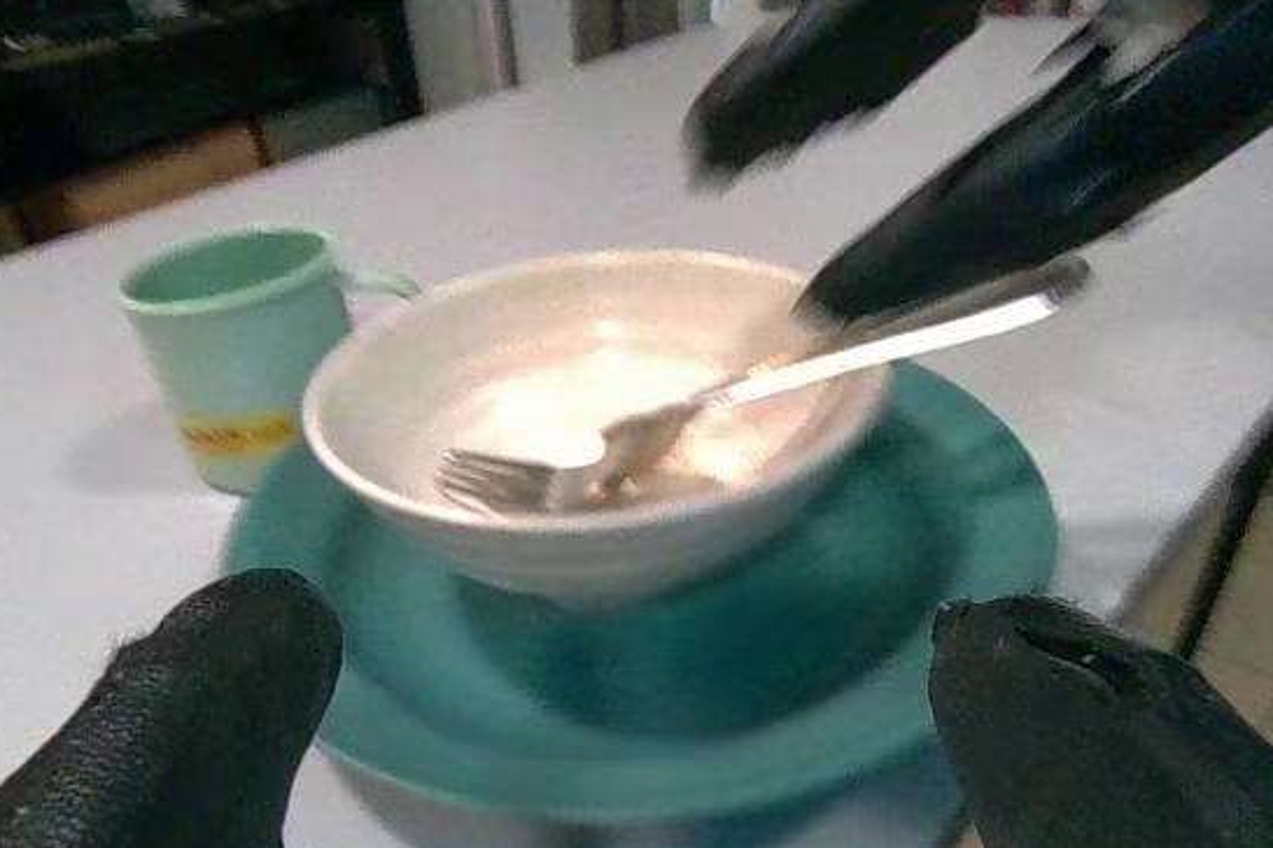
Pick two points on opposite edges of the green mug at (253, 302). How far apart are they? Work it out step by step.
Physical size ≈ 8.4 cm
Endpoints: (170, 405), (314, 228)
Apparent size = √((314 - 170)² + (405 - 228)²) = 228 px
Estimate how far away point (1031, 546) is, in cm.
23.8
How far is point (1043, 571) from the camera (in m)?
0.227
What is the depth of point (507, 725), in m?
0.239
